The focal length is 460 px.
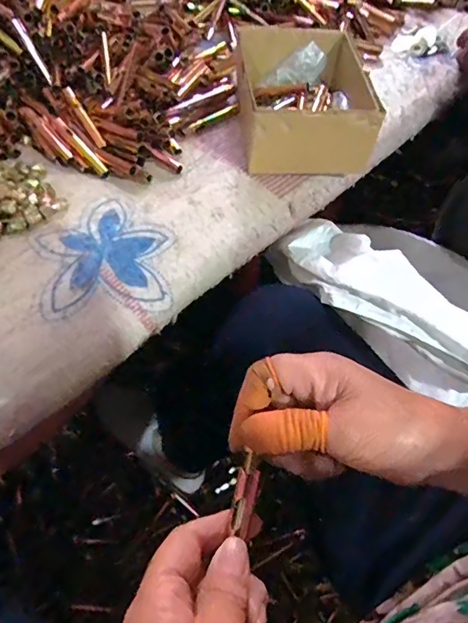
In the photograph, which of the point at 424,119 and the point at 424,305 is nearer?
the point at 424,305

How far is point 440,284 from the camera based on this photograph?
21.23 inches

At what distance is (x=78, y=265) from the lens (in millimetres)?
397

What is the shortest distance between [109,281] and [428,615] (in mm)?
337

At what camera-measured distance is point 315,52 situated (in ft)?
1.759

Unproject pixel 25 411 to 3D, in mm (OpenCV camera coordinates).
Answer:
(-155, 74, 345)

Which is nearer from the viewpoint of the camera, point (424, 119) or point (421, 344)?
point (421, 344)

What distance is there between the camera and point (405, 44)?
687 mm

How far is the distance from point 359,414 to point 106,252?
26.7 centimetres

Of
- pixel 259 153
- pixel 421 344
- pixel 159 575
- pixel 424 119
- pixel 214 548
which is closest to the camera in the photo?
pixel 159 575

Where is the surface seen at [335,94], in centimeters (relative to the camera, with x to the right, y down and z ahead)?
(11.8, -25.3, 54.0)

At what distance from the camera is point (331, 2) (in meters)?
0.636

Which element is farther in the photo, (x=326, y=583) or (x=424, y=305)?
(x=326, y=583)

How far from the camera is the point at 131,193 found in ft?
1.509

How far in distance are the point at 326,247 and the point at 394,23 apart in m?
0.451

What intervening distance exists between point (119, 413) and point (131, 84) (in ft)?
1.642

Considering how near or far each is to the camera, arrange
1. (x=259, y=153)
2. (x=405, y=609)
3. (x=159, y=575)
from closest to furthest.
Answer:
(x=159, y=575) → (x=405, y=609) → (x=259, y=153)

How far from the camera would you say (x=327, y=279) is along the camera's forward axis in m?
0.420

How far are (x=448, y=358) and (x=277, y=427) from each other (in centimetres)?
22.2

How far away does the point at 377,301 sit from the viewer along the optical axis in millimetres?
403

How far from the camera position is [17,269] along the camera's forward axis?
39.1cm

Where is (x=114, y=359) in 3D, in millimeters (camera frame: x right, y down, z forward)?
(-98, 39, 379)

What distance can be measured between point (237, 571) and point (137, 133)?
41.3cm
